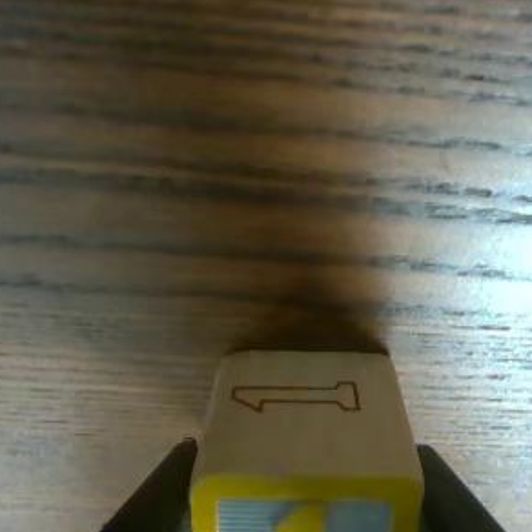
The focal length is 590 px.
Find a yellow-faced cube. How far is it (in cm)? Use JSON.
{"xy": [305, 481], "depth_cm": 7.3}
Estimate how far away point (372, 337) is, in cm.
10.0
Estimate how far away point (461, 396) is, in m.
0.110
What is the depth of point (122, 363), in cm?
10.4
